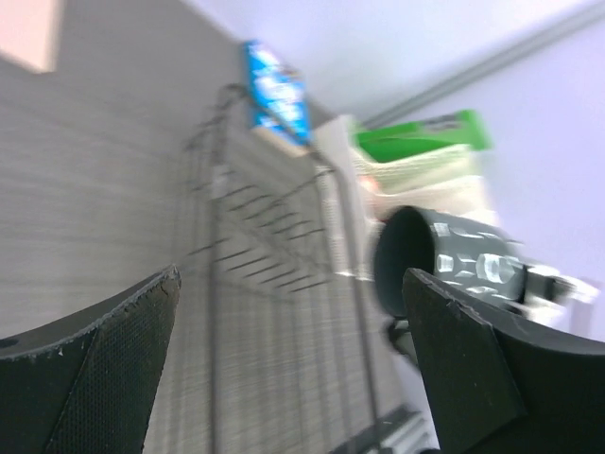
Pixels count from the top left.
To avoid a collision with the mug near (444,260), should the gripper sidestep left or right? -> Left.
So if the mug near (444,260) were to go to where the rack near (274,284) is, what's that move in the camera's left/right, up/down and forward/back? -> Left: 140 mm / down: 56 mm / forward: 266 mm.
